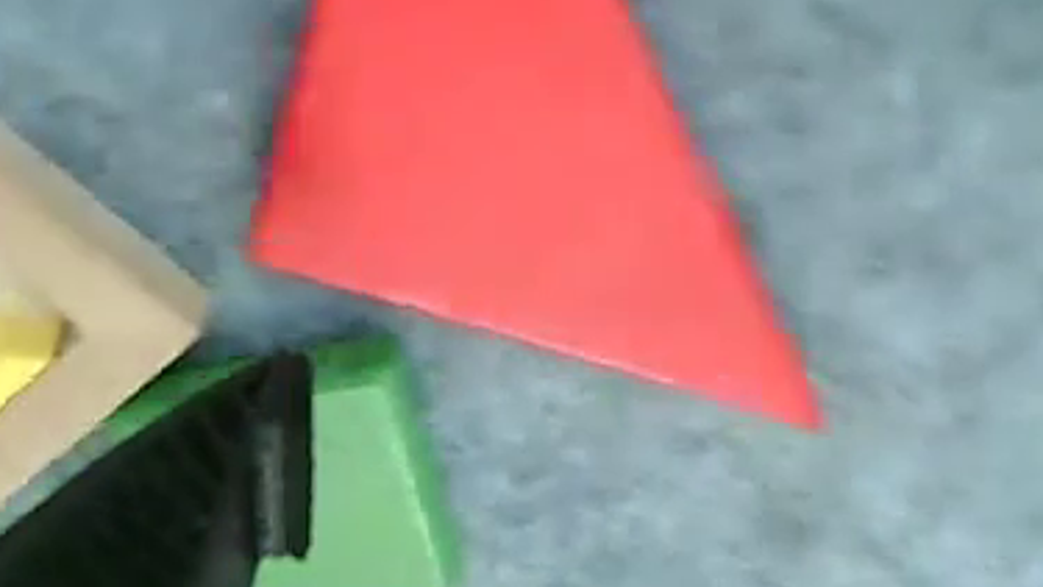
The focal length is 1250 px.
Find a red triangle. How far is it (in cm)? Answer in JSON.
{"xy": [488, 168], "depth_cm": 13.5}
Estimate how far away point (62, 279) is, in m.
0.143
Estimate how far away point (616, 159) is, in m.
0.133
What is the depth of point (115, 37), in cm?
13.9
